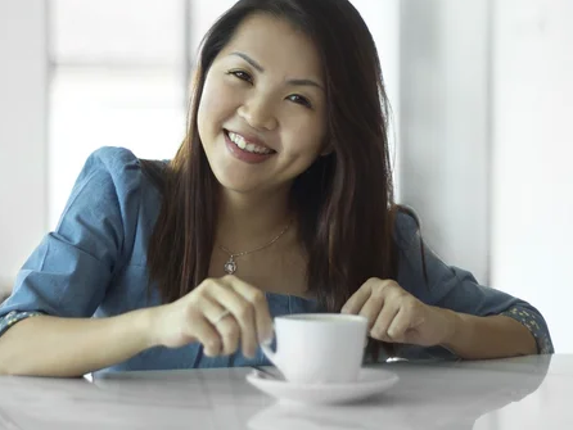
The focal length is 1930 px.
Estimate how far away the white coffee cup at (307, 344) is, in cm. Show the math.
Edge pixels: (260, 345), (366, 345)
Actual span: about 9.1 cm
Span in the image = 366 - 260 = 106 px
Distance from the camera = focal length * actual span / span in the image = 1930 * 9.1 / 106 = 165.7 cm
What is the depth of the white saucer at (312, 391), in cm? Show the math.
Edge pixels: (246, 381), (399, 380)
Actual span: about 13.1 cm
Span in the image = sqrt((399 - 246)^2 + (381 - 380)^2) = 153 px
Distance from the camera = focal length * actual span / span in the image = 1930 * 13.1 / 153 = 165.2 cm
